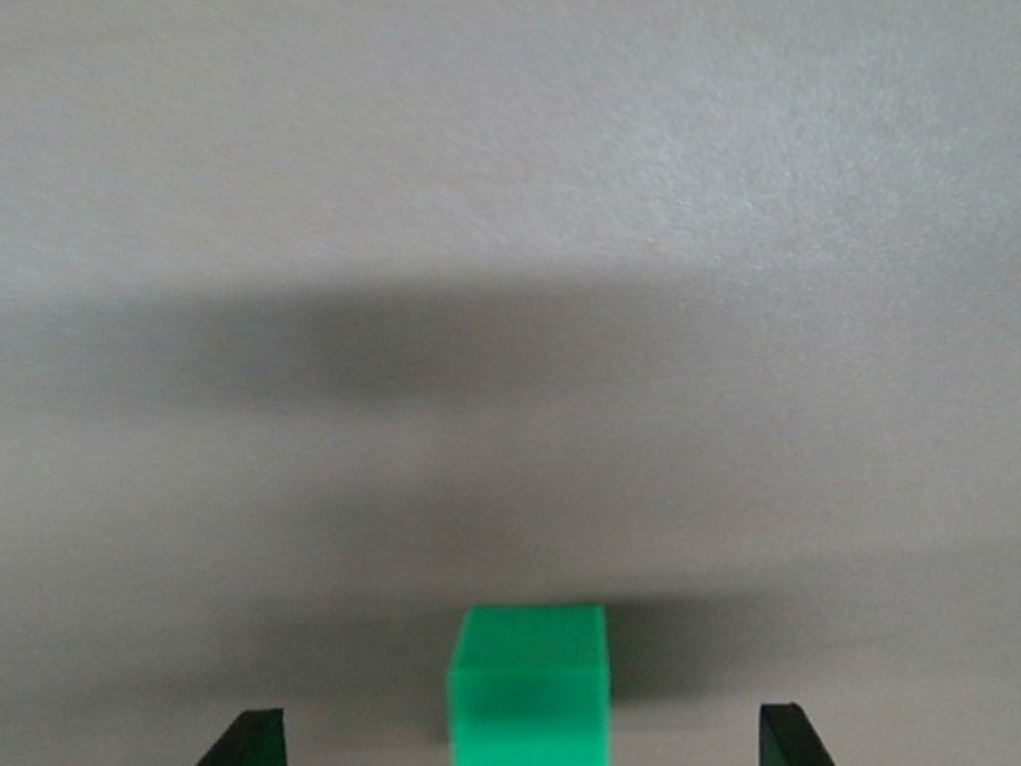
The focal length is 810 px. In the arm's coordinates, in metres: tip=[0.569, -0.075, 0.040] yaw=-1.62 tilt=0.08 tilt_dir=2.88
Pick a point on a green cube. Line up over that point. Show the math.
Green cube: pixel (529, 706)
Where the gripper would land: (527, 696)
Offset right in the image ≈ 0.001 m
Offset up in the image ≈ -0.002 m
Image right, in the arm's axes = (cos(yaw), sin(yaw)) = (cos(-1.62), sin(-1.62)) = (-0.049, -0.999)
Image up, in the arm's axes = (-sin(yaw), cos(yaw)) = (0.999, -0.049)
Move = offset right × image right + offset up × image up = 0.001 × (-0.049, -0.999) + (-0.002) × (0.999, -0.049) = (-0.002, -0.001) m
New position = tip + move = (0.569, -0.075) + (-0.002, -0.001) = (0.567, -0.076) m
Distance to move = √((-0.002)² + (-0.001)²) = 0.002 m
Already lined up (within 0.02 m)? 0.002 < 0.02, so yes
